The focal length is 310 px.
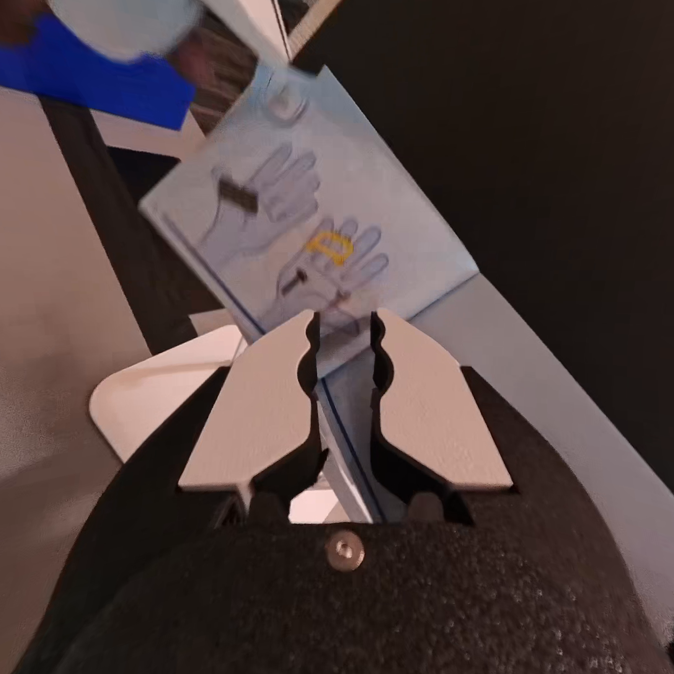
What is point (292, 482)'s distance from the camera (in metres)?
0.07

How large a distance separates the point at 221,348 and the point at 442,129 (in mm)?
284

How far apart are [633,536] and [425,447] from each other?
0.417 feet

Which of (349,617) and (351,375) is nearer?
(349,617)

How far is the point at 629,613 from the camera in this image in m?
0.04

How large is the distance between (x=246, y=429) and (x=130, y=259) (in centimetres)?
34.6

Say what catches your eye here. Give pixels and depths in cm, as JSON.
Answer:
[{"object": "booklet", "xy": [328, 221], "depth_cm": 16.1}]

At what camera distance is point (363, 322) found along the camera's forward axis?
0.16 m

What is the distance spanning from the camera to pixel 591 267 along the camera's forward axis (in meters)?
0.12

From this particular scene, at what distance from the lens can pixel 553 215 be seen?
127 mm

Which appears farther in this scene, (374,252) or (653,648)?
(374,252)

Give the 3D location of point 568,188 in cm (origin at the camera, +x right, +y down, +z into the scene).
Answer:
(9.6, -6.2, 12.5)

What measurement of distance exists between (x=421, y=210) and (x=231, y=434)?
129mm

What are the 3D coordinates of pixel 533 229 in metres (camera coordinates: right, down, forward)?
(0.085, -0.046, 0.130)

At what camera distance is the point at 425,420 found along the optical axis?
76 mm

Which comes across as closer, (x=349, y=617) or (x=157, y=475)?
(x=349, y=617)

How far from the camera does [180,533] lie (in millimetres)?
56

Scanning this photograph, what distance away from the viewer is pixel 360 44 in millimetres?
156
